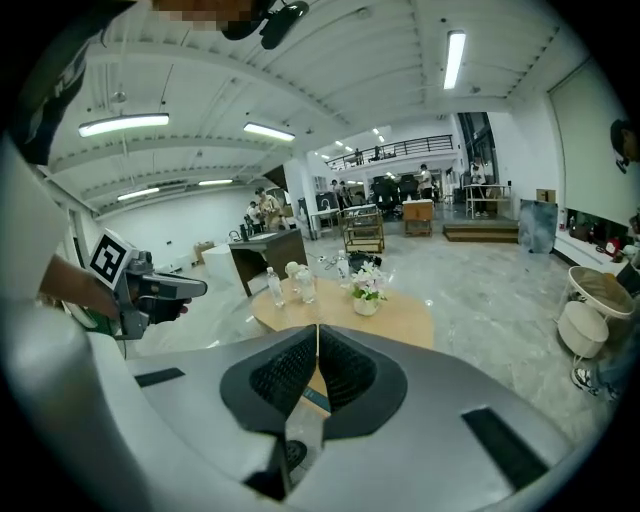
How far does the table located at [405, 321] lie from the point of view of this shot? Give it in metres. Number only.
0.52

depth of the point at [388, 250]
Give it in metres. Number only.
2.49

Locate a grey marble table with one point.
Grey marble table not found

